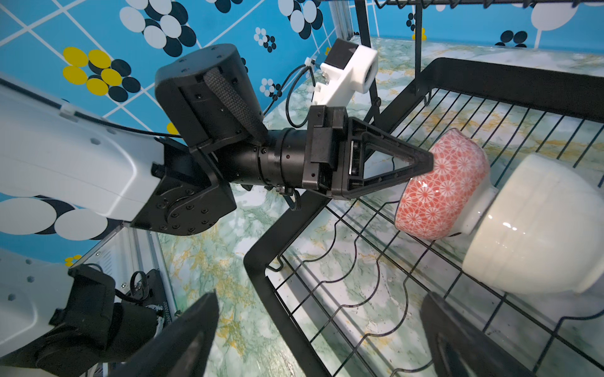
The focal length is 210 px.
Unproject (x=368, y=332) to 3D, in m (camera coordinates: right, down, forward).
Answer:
(0.060, 0.151, 0.230)

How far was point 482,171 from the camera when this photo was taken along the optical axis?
6.91 inches

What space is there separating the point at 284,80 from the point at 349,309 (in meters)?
0.57

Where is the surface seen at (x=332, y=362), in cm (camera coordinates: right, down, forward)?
(2.0, 17.8, 22.5)

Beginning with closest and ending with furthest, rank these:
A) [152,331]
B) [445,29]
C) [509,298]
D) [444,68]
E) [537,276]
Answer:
[537,276]
[509,298]
[152,331]
[444,68]
[445,29]

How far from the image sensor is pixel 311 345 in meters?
0.23

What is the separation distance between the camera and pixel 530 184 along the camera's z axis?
0.494ft

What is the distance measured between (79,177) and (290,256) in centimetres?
23.0

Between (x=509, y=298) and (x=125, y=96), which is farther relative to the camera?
(x=125, y=96)

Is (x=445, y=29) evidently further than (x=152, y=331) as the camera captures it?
Yes

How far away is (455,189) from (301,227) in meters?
0.20

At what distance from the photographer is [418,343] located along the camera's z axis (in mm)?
212

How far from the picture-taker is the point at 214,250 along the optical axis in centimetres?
36.8

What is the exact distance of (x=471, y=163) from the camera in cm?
17.6

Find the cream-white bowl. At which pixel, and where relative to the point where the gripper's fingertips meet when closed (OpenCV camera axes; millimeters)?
(535, 228), offset (151, -22, 48)

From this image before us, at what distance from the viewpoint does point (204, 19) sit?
0.45 m

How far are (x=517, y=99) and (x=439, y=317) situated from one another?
358 mm

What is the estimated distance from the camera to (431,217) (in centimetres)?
19.0
